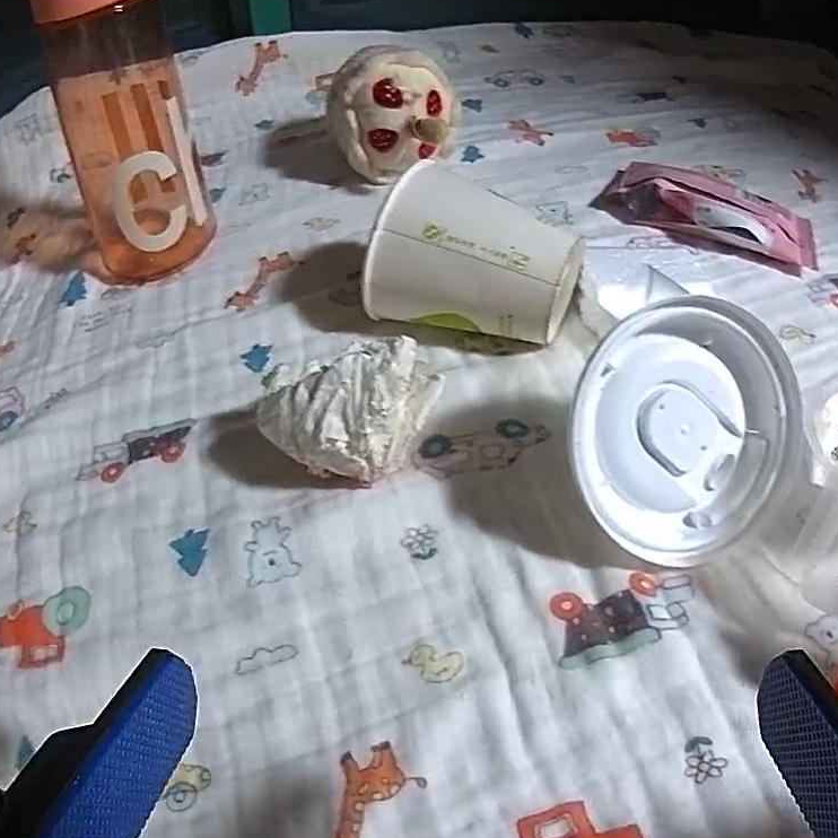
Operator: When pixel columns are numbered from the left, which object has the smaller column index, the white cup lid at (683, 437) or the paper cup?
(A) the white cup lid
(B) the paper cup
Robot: B
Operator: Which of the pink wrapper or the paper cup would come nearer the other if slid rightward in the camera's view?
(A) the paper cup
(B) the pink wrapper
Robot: A
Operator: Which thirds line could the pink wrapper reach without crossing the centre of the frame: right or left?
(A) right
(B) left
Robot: A
